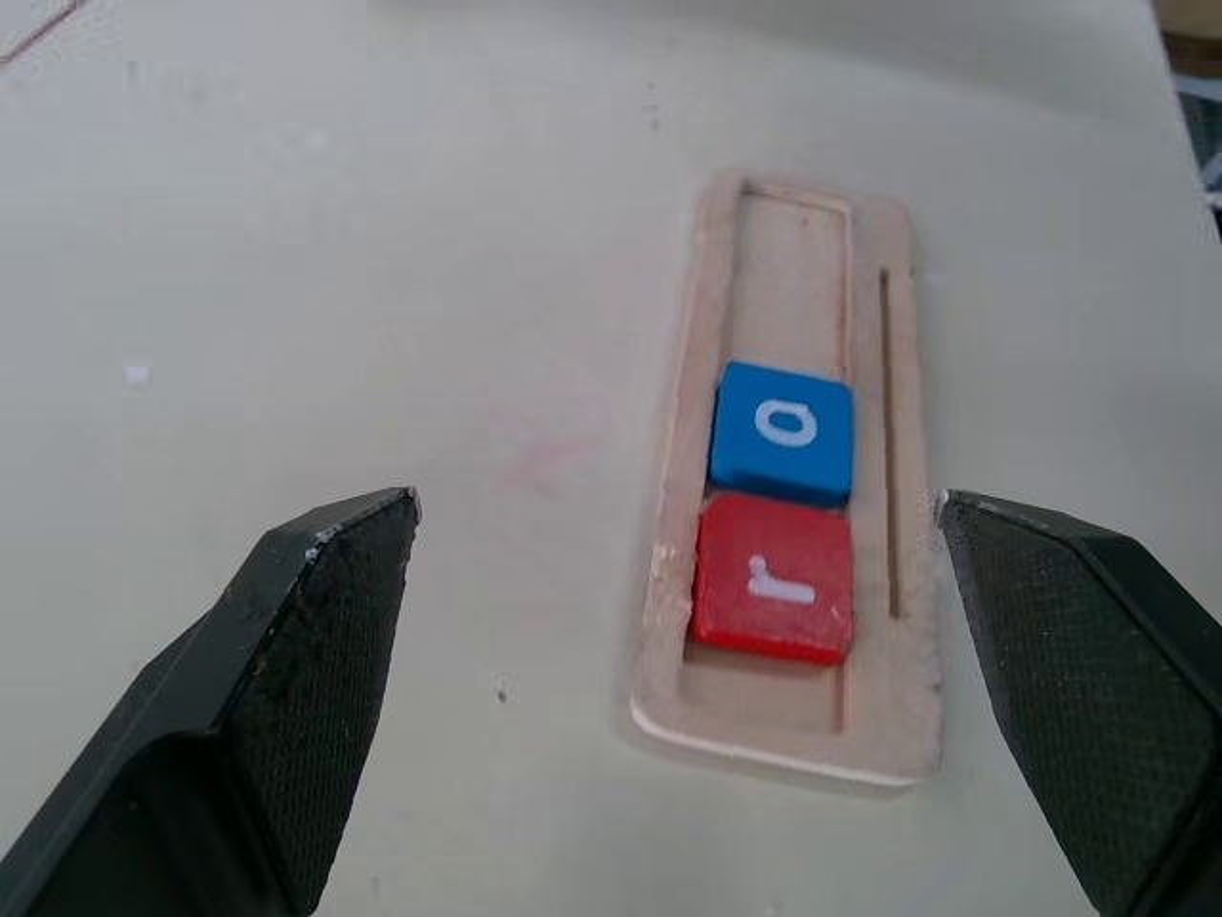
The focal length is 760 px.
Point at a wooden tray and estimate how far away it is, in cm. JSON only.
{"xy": [799, 287], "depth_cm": 20.7}
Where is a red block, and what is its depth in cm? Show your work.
Location: (774, 562)
Opposite edges: (697, 565), (850, 589)
Apparent size = √((850 - 697)² + (589 - 565)²) = 155 px
Physical size ≈ 3.2 cm
Distance from the camera = focal length × physical size / apparent size = 760 × 3.2 / 155 = 15.7 cm
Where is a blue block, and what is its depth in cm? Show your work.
Location: (783, 425)
Opposite edges: (714, 420), (853, 450)
Apparent size = √((853 - 714)² + (450 - 420)²) = 142 px
Physical size ≈ 3.2 cm
Distance from the camera = focal length × physical size / apparent size = 760 × 3.2 / 142 = 17.1 cm
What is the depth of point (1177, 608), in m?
0.07
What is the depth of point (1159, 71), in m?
0.31
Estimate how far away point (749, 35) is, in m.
0.28
